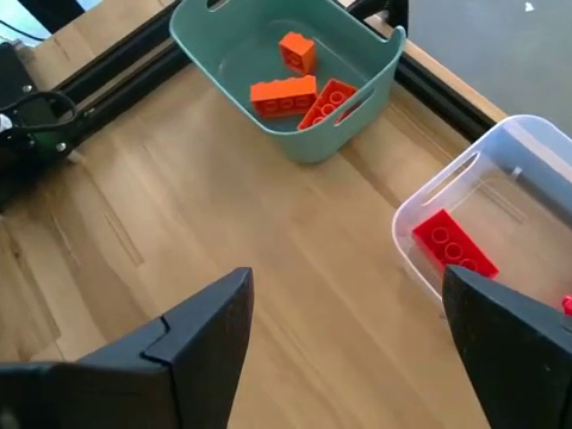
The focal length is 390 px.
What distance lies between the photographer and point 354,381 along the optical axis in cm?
29.6

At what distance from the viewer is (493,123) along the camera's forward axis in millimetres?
326

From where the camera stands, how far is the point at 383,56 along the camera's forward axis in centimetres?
34.6

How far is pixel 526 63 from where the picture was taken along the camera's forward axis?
49.41 inches

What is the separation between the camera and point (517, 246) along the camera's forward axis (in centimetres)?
30.0

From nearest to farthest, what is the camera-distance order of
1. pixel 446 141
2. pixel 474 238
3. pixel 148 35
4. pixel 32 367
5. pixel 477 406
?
pixel 32 367
pixel 477 406
pixel 474 238
pixel 446 141
pixel 148 35

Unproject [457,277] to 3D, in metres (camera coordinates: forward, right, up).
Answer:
(0.094, 0.043, -0.016)

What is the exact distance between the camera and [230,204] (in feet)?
1.230

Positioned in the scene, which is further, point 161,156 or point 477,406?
point 161,156

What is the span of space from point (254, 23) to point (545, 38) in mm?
1325

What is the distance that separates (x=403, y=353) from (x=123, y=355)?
274 mm

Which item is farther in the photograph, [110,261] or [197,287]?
[110,261]

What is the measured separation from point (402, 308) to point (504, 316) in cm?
24.5

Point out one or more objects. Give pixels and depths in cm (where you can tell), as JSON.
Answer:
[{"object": "green bin", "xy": [327, 140], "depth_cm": 33.2}, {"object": "clear bin", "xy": [547, 238]}]

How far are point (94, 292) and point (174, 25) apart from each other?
25.9 cm

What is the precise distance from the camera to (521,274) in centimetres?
29.2

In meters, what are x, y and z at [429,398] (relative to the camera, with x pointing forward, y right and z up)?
(0.280, 0.108, -0.138)

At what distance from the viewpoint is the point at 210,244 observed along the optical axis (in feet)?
1.198
